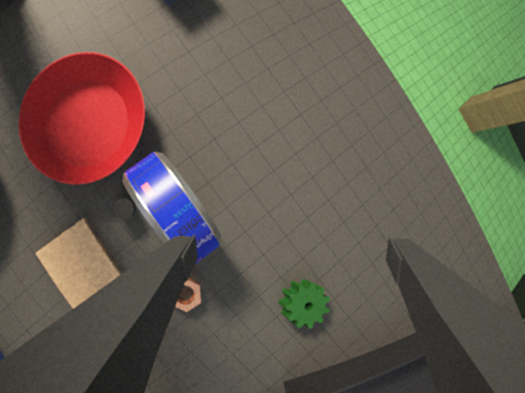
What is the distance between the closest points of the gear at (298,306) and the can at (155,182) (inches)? 3
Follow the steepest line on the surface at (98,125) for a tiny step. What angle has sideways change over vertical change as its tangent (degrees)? 90
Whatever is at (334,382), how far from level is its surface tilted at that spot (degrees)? 90
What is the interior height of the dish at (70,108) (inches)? 1
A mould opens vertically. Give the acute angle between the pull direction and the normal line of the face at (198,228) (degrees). 27
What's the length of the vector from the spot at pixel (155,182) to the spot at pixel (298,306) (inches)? 7
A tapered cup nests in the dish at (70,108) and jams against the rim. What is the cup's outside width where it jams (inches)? 4
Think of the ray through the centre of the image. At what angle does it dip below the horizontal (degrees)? 75
